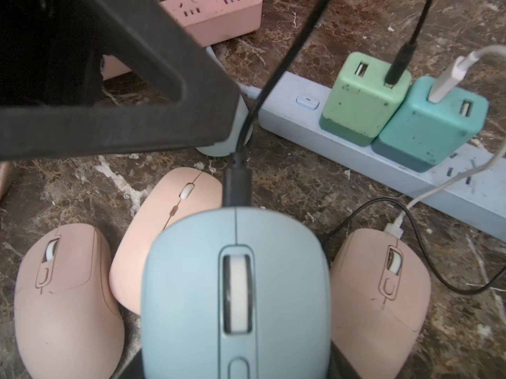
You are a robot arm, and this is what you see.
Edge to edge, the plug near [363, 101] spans 0.04 meters.
